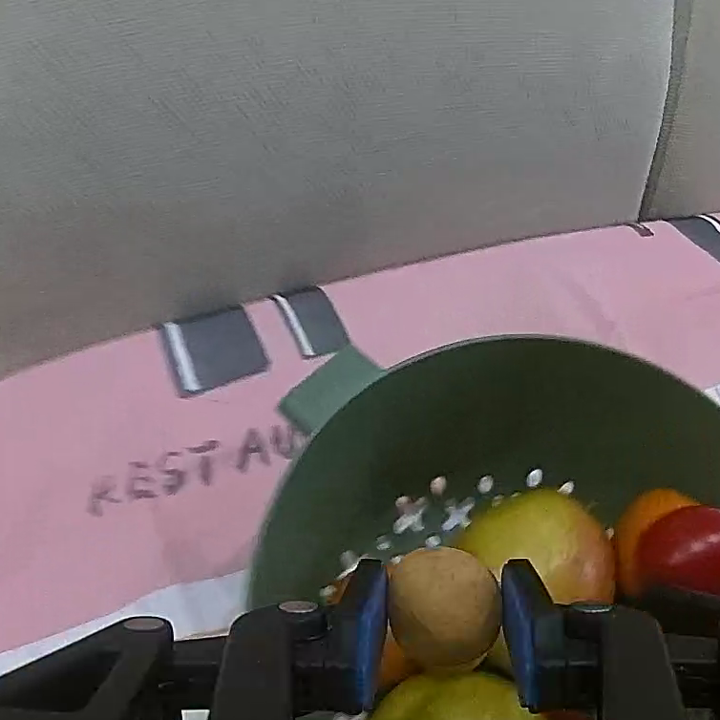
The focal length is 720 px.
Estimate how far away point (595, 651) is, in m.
0.098
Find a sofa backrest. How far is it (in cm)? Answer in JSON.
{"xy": [210, 56], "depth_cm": 25.8}
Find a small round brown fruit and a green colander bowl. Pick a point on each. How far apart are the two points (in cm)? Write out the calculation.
Small round brown fruit: at (443, 607), depth ~ 13.5 cm
Green colander bowl: at (544, 400), depth ~ 26.1 cm
Offset in the image plane ~ 5.5 cm
Depth offset = 26.1 - 13.5 = 12.6 cm
Straight-line distance = sqrt(offset in the image plane**2 + depth offset**2) = sqrt(5.5**2 + 12.6**2) = 13.7 cm
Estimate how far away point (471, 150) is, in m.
0.346
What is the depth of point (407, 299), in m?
0.351
